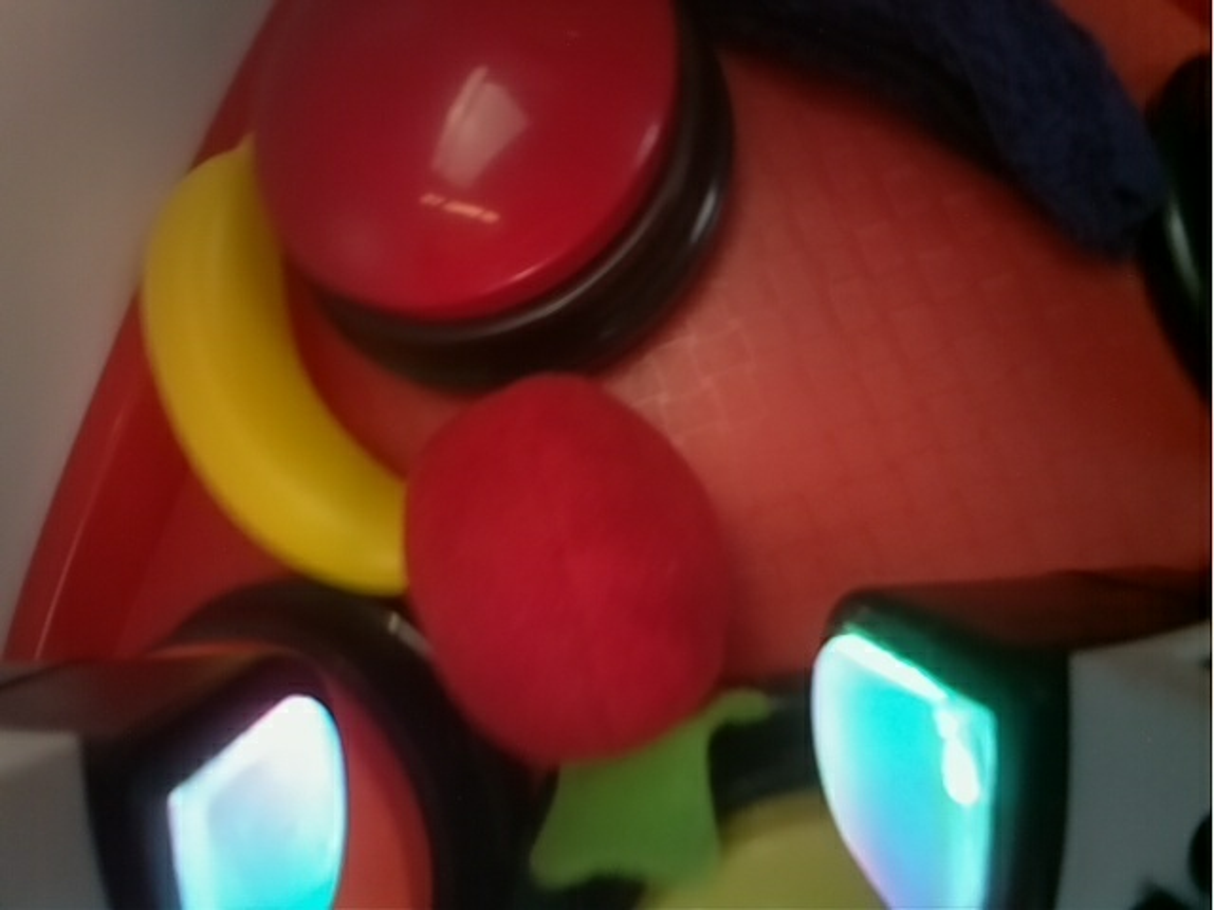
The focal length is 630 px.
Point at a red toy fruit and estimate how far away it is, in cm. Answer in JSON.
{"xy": [566, 564], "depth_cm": 7.5}
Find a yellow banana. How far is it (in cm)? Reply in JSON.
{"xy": [236, 399], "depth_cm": 10.5}
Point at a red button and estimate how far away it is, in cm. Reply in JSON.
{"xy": [463, 152], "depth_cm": 9.1}
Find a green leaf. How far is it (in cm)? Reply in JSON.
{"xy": [655, 806], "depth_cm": 8.1}
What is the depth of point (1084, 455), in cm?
10.1
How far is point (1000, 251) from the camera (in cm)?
10.6
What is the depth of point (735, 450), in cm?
11.3
